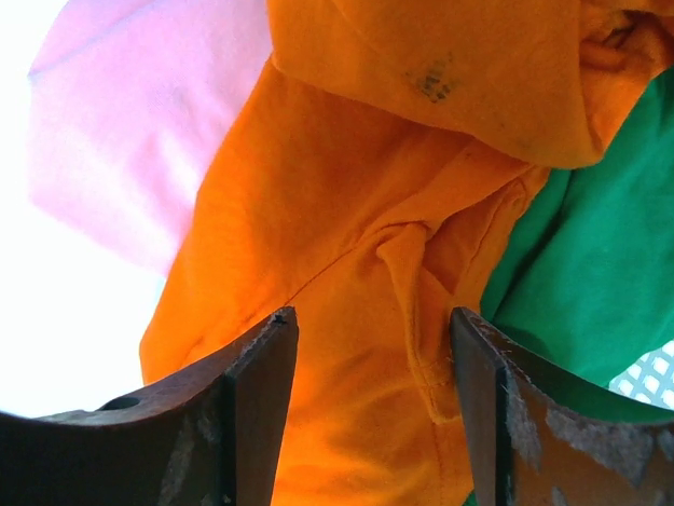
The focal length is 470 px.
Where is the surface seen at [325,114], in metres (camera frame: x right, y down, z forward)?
(-0.003, -0.045, 0.153)

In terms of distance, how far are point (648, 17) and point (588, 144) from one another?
3.9cm

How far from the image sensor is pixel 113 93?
0.18m

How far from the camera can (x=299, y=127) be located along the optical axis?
0.506ft

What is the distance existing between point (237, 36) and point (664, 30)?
140 mm

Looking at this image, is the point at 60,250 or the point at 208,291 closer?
the point at 208,291

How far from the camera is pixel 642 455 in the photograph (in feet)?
0.14

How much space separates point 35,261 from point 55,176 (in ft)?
0.74

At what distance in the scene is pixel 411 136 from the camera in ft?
0.50

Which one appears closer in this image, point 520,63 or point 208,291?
point 520,63

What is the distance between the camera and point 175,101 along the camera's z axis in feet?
0.60

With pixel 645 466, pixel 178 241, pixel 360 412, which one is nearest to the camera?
pixel 645 466

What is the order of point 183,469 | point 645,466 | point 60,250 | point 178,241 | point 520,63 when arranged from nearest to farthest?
point 645,466 < point 183,469 < point 520,63 < point 178,241 < point 60,250

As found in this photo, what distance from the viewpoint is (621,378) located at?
0.725 ft

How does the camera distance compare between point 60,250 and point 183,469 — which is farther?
point 60,250

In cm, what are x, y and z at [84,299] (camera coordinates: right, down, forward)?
(-19.6, 3.6, 37.9)

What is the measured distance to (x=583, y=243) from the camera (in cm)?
15.5

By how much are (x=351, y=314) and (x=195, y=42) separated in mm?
116

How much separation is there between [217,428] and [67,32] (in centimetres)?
17.7

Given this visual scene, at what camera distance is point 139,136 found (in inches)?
7.42

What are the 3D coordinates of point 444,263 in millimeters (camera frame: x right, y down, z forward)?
(36, 3, 152)

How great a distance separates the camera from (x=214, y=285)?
0.18m

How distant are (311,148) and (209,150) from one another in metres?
0.05
